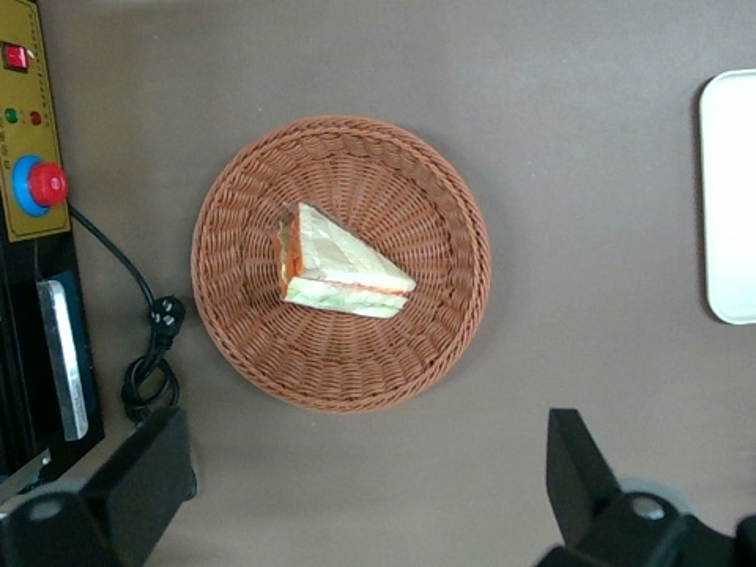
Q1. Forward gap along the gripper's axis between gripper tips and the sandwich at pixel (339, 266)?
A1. Approx. 382 millimeters.

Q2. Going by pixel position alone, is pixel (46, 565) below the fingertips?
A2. Yes.

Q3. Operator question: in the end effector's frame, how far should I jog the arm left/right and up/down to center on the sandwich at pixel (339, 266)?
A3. You'd move 57 millimeters left and 51 millimeters down.

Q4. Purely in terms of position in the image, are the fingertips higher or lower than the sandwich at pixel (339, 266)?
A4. The fingertips are lower in the image.

